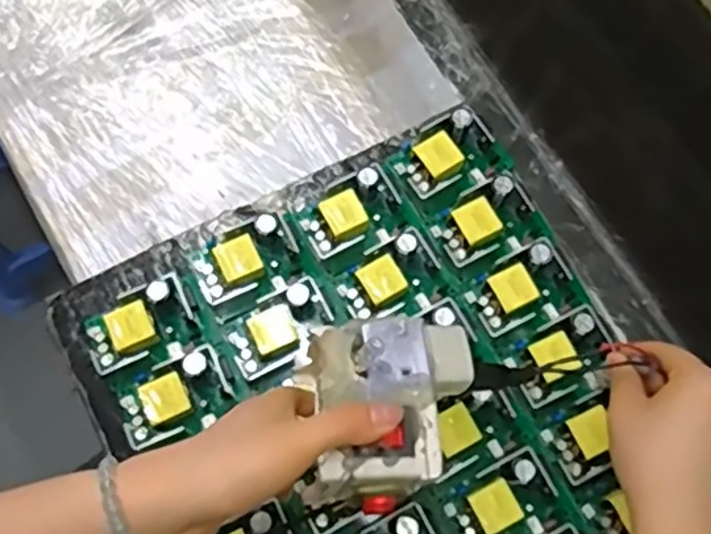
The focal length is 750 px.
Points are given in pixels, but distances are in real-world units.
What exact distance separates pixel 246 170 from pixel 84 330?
0.24 m

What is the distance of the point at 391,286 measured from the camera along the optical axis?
539mm

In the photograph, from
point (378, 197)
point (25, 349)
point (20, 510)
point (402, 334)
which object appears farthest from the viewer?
point (25, 349)

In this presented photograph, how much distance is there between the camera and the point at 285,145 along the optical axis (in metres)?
0.72

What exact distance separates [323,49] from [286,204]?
236 mm

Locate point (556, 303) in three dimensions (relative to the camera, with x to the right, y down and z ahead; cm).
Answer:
(14.9, 2.7, 55.7)

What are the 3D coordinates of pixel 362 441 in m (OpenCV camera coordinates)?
(0.003, 0.084, 0.361)

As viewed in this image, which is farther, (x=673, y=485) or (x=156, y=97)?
(x=156, y=97)

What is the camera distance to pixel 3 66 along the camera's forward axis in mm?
724

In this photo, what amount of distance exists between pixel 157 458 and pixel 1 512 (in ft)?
0.23

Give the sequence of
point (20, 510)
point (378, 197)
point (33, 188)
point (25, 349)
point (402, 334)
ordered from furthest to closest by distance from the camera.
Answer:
point (25, 349), point (33, 188), point (378, 197), point (402, 334), point (20, 510)

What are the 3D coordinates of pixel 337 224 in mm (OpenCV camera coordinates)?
(-13, -31, 549)

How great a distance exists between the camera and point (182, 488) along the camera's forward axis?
0.35m

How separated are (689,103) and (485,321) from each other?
34.8 cm

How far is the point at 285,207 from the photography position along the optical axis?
0.57 metres

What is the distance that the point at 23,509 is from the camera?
34.1cm

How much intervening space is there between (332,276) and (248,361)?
0.09 meters

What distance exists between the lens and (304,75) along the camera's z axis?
2.408ft

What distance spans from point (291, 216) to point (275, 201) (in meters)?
0.02

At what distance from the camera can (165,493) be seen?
13.54 inches

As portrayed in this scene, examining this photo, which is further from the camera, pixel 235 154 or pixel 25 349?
pixel 25 349

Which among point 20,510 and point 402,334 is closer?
point 20,510

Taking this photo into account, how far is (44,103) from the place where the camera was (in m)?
0.72
